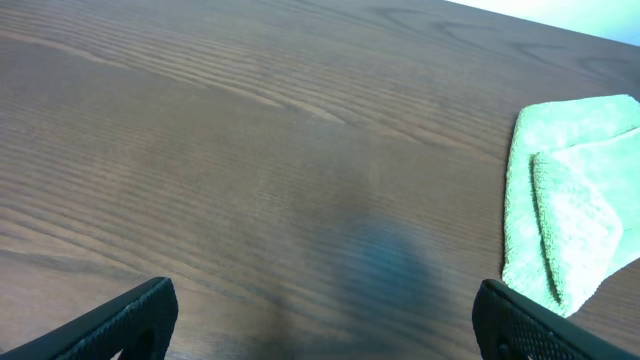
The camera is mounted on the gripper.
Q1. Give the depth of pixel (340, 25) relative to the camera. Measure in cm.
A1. 42.2 cm

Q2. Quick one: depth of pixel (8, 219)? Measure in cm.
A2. 21.3 cm

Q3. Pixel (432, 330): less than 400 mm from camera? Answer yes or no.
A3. yes

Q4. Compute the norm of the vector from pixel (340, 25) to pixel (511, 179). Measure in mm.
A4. 282 mm

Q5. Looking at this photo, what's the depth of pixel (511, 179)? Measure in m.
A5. 0.291 m

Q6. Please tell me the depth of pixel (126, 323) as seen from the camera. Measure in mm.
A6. 73 mm

